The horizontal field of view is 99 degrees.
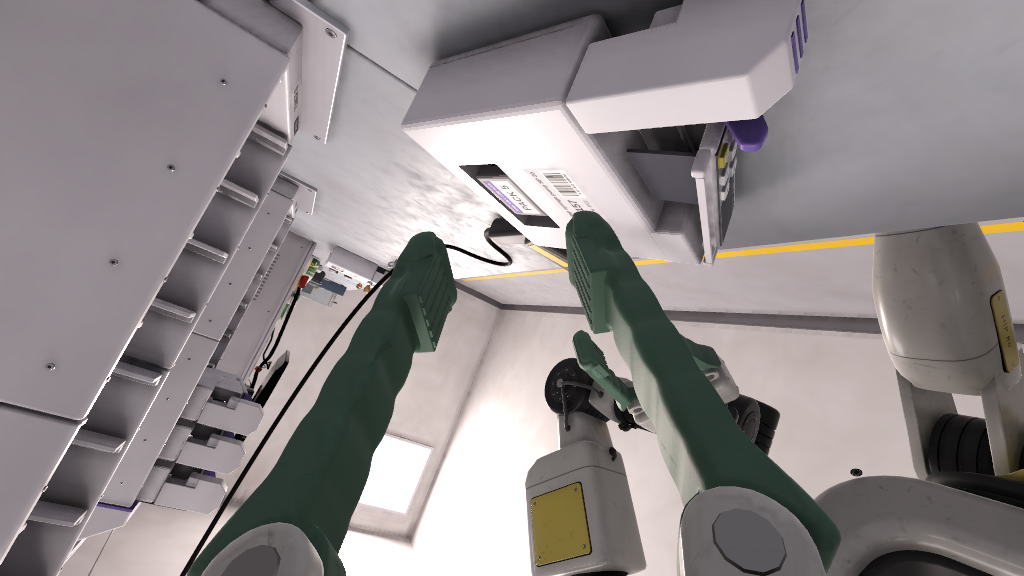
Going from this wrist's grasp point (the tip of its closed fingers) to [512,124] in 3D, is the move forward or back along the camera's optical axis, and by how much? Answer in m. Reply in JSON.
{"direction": "forward", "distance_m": 0.106}

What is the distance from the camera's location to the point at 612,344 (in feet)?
12.487

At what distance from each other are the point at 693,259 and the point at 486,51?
23.2cm

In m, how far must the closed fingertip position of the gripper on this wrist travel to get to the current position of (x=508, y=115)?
0.139

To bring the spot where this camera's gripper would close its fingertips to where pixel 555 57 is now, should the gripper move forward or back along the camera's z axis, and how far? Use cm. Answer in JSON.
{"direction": "forward", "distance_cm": 8.7}

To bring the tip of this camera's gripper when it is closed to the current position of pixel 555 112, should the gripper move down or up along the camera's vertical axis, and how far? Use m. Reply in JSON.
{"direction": "up", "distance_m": 0.090}

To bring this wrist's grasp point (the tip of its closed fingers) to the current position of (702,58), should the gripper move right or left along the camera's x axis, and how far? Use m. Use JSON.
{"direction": "right", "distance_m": 0.087}

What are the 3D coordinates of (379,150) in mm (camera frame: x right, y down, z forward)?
(-178, -184, 590)

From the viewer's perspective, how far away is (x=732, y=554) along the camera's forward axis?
0.061 m

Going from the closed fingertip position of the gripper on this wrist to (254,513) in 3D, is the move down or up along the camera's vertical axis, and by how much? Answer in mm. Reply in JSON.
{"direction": "down", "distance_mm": 53}

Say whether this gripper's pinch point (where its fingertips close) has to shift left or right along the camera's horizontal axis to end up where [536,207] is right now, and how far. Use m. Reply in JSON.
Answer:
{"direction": "right", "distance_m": 0.023}

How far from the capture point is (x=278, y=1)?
0.354 metres

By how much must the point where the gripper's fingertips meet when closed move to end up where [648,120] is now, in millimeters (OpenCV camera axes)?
(72, -77, 53)

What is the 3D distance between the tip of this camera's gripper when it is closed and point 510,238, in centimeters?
44.6

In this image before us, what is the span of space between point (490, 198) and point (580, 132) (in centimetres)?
16.4

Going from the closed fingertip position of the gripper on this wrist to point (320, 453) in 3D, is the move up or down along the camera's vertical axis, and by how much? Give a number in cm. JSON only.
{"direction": "down", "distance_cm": 4.6}

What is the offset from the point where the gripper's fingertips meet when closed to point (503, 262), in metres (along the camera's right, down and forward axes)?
(-0.016, -0.041, 0.717)

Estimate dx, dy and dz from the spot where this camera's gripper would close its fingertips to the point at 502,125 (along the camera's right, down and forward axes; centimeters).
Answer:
(-0.5, -9.6, 11.2)

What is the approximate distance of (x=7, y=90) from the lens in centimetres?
28.9

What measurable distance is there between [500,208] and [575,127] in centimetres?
17.7
